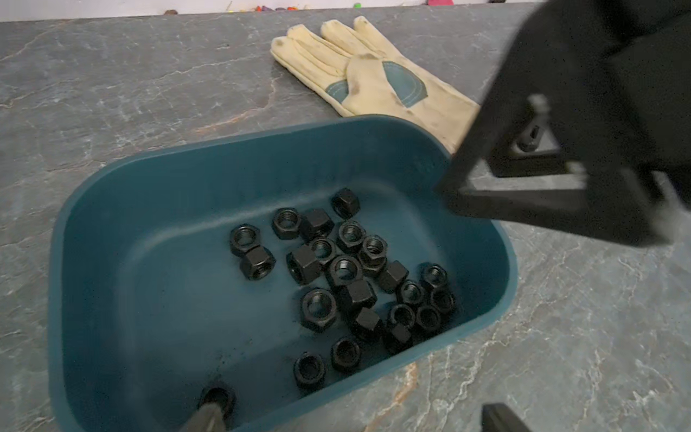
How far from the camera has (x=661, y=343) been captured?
28.0 cm

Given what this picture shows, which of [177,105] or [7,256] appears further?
[177,105]

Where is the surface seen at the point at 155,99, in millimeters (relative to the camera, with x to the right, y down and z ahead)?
(-179, -103, 346)

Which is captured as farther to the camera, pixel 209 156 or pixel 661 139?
pixel 209 156

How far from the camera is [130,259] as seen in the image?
24.7 cm

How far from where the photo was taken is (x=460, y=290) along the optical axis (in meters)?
0.267

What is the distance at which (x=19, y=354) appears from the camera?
0.212 metres

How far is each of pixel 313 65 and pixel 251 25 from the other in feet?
0.366

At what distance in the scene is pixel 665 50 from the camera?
7.3 cm

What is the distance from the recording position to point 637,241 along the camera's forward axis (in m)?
0.091

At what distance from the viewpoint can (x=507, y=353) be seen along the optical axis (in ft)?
0.845

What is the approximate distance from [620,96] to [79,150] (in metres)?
0.356

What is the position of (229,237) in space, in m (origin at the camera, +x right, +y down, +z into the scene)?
(-0.082, 0.014, 0.259)

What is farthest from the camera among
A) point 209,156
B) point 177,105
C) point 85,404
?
point 177,105

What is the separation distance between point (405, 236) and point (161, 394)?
195 mm

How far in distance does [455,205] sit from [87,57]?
40.1cm

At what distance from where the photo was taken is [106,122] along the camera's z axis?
1.055 ft
